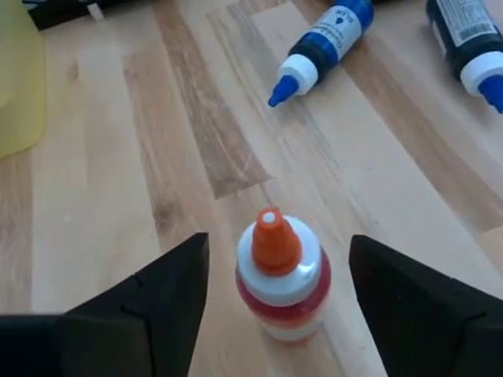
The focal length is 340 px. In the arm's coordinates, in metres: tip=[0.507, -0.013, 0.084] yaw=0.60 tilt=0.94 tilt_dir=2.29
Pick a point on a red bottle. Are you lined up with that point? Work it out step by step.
Red bottle: pixel (280, 273)
Spot straight below the gripper: (282, 247)
Gap right in the picture ~ 0.000 m
Gap up in the picture ~ -0.009 m
Picture right, in the arm's axes = (cos(yaw), sin(yaw)) = (cos(0.60), sin(0.60)) = (0.825, 0.565)
Picture up, in the arm's axes = (-sin(yaw), cos(yaw)) = (-0.565, 0.825)
Move = gap right * picture right + gap up * picture up = 0.000 * (0.825, 0.565) + (-0.009) * (-0.565, 0.825) = (0.005, -0.007) m
New position = tip + move = (0.507, -0.013) + (0.005, -0.007) = (0.512, -0.020) m
Length of the move = sqrt(0.005**2 + (-0.007)**2) = 0.009 m
Lined up (within 0.02 m)? 0.009 < 0.02, so yes
